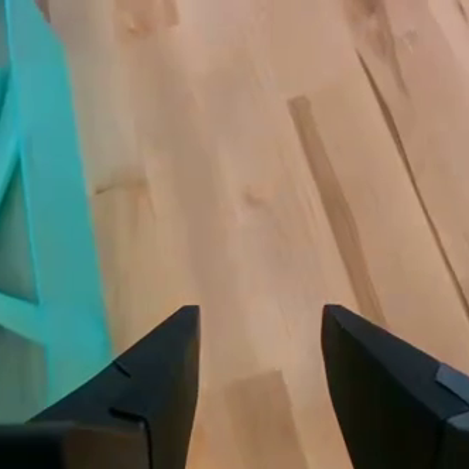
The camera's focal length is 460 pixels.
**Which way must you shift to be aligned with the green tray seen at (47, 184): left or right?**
My answer: left.

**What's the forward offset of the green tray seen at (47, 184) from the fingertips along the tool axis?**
123mm forward.

